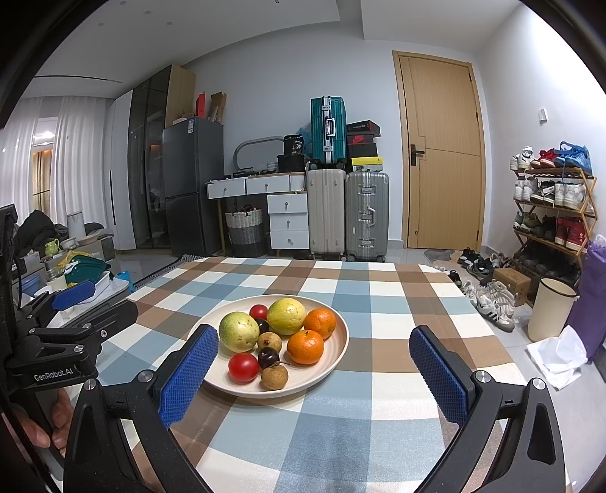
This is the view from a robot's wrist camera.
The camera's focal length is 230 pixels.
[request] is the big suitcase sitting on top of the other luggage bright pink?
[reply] No, it's teal green.
[request] Find the distance between the point at (x=474, y=192) and the camera.
[reply] 210 cm
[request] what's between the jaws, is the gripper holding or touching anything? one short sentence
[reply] The gripper isn't holding anything.
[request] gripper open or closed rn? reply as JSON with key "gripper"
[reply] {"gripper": "open"}
[request] What's the front-to-back distance from the cloth at (x=398, y=303) to the point at (x=169, y=184), relative to the camera?
[reply] 168 cm
[request] How distant is the point at (x=253, y=272) from the point at (x=213, y=126)?
[reply] 229 cm
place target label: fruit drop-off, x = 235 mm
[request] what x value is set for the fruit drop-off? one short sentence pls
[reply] The fruit drop-off x is set to 235 mm.
[request] Tell me the distance from the viewpoint to the point at (x=253, y=272).
[reply] 54 cm
